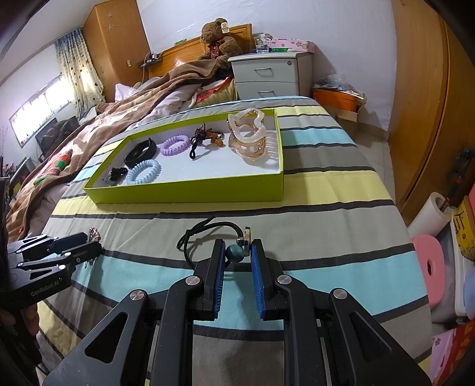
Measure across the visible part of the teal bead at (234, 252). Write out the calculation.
Physical size ≈ 1.2 cm
Opposite edges: (234, 243), (234, 262)
Apparent size = 262 - 243 = 19 px
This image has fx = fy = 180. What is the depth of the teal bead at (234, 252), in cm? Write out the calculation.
Distance from the camera = focal length × physical size / apparent size = 180 × 1.2 / 19 = 11.4 cm
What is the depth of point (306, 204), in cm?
15.7
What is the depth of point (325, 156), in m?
0.197
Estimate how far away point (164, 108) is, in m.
0.681
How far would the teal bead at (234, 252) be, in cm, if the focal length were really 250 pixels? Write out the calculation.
Distance from the camera = focal length × physical size / apparent size = 250 × 1.2 / 19 = 15.8 cm
